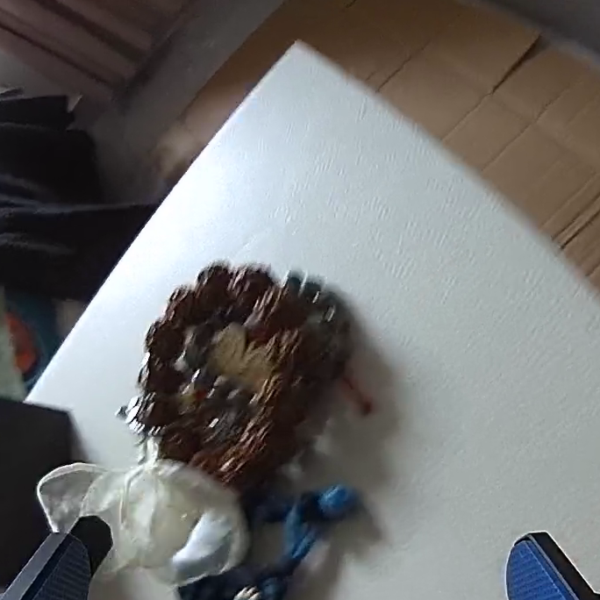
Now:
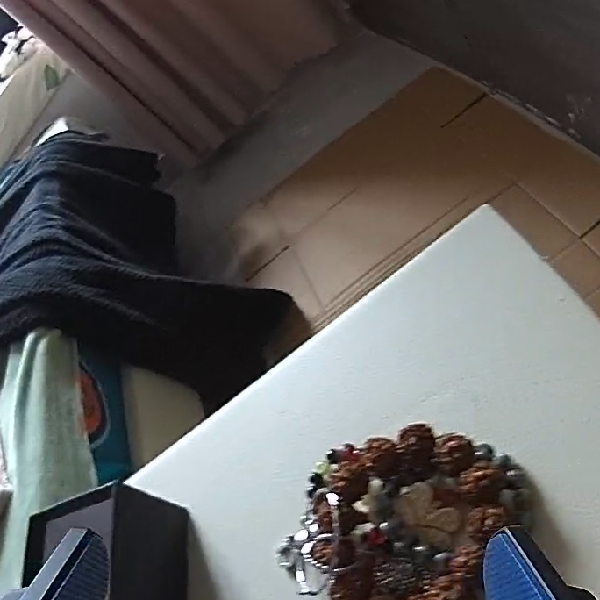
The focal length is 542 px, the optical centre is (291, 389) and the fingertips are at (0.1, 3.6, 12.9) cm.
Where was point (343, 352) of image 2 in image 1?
[175, 221]
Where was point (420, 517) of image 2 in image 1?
[237, 363]
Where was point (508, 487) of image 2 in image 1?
[315, 310]
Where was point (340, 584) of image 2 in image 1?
[162, 445]
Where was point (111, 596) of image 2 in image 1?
out of view
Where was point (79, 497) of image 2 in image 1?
out of view
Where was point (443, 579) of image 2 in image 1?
[252, 420]
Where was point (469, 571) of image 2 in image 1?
[271, 404]
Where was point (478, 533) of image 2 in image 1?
[274, 362]
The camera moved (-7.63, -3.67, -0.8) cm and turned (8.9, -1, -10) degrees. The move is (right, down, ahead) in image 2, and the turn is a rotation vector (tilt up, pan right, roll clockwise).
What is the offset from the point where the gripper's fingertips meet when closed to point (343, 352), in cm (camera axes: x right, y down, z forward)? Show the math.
Same point in image 1: (175, 221)
Lens distortion: small
With the camera's turn undone = (175, 221) rotated by (-8.9, 1, 10) degrees = (211, 294)
Parallax in x = 211 - 343 = -132 px
Pixels from centre = 211 - 291 = -80 px
Depth = (focal length * move right - pixels from centre * move ahead) / parallax = (542 * (-7.63) - (-80) * (-0.8)) / (-132) = (-4135.46 - 64) / (-132) = -4199.46 / (-132) = 31.8 cm
Right of the camera = (x - centre x) * depth / focal length = (343 - 291) * 31.8 / 542 = 3.1 cm
Down from the camera = (y - centre y) * depth / focal length = (352 - 389) * 31.8 / 542 = -2.2 cm
Offset = (right, down, depth) - fingertips = (3.1, -2.2, 31.8) - (0.1, 3.6, 12.9) = (3.0, -5.8, 18.9) cm
Between the fingers? no
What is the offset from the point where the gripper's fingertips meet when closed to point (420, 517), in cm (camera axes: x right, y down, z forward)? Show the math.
Same point in image 1: (237, 363)
Lens distortion: small
With the camera's turn undone = (237, 363) rotated by (-8.9, 1, 10) degrees = (244, 439)
Parallax in x = 244 - 420 = -176 px
Pixels from centre = 244 - 291 = -47 px
Depth = (focal length * move right - pixels from centre * move ahead) / parallax = (542 * (-7.63) - (-47) * (-0.8)) / (-176) = (-4135.46 - 37.6) / (-176) = -4173.06 / (-176) = 23.7 cm
Right of the camera ~ 5.9 cm
Down from the camera ~ 5.9 cm
Offset = (right, down, depth) - fingertips = (5.9, 5.9, 23.7) - (0.1, 3.6, 12.9) = (5.8, 2.3, 10.8) cm
Between the fingers? no
